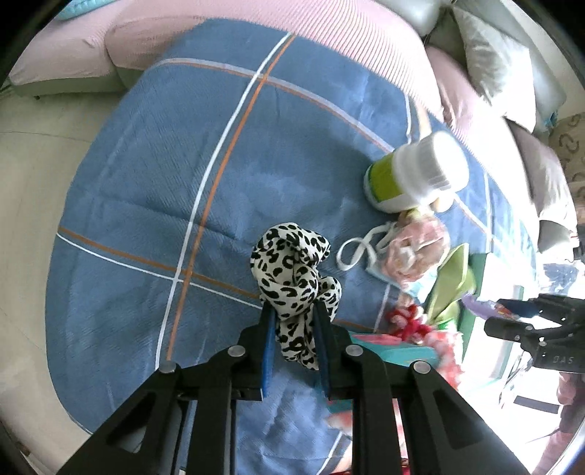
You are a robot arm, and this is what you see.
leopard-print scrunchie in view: Yes.
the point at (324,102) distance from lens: 18.9 cm.
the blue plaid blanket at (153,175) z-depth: 14.0 cm.
